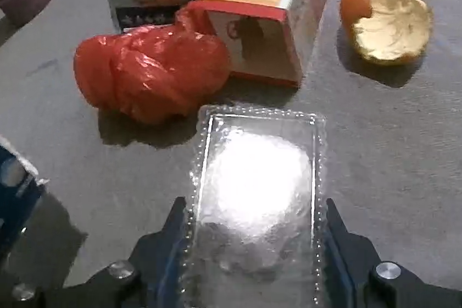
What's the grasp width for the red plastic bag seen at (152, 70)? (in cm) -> around 4.7 centimetres
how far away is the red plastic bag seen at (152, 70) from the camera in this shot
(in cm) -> around 14.5 centimetres
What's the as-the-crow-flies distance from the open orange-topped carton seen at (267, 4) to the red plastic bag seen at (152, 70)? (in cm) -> around 5.8 centimetres
